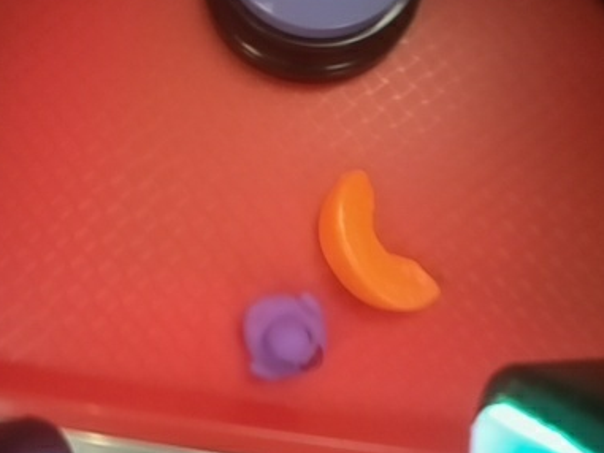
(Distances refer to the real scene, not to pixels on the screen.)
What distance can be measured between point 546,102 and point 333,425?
0.537ft

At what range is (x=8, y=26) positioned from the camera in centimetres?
21.4

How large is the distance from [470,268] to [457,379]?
4.7cm

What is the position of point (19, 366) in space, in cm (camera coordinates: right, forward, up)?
(-11.8, 20.7, -5.8)

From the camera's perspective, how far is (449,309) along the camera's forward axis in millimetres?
218

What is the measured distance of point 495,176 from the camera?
22.3 centimetres

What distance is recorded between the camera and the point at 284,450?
202mm

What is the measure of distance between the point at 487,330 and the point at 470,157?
0.073m

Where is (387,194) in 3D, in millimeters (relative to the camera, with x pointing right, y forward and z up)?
(35, 219, 13)

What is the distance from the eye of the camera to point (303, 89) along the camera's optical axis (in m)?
0.220

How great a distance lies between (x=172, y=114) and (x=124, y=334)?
0.093 m

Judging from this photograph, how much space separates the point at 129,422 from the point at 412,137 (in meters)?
0.164

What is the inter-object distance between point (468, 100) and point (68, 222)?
0.174 m

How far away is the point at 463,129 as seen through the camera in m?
0.223

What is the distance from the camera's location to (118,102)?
0.705ft

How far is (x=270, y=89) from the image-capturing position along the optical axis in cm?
21.9

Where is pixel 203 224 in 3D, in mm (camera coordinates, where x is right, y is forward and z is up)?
(-40, 214, 1)

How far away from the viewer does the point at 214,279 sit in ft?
0.700
